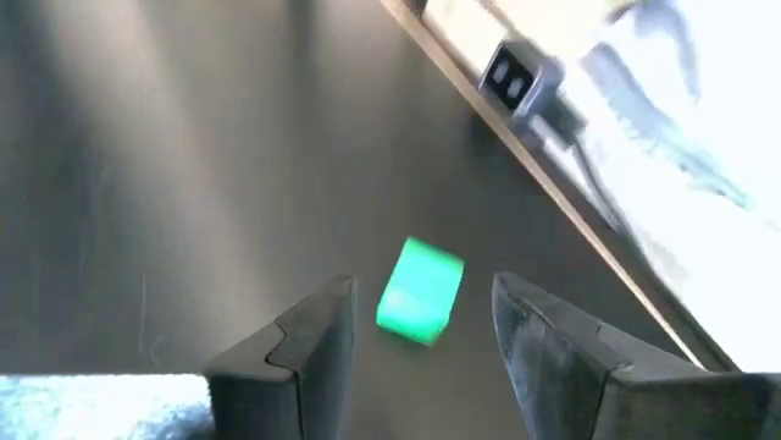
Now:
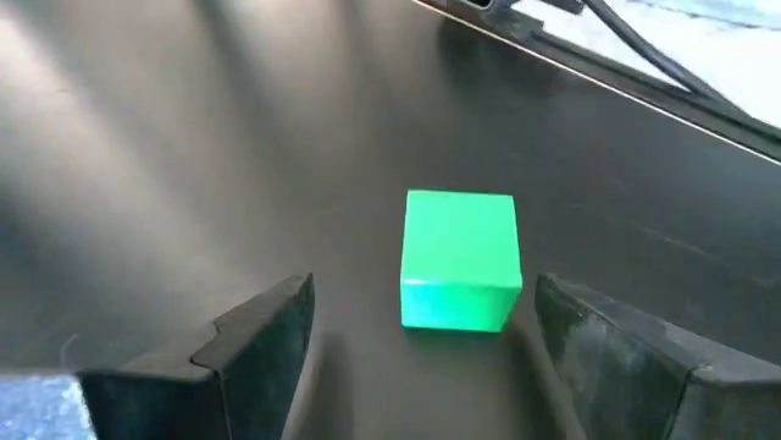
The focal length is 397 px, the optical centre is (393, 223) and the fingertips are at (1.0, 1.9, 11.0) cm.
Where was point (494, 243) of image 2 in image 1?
[442, 293]
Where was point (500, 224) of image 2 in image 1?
[450, 283]
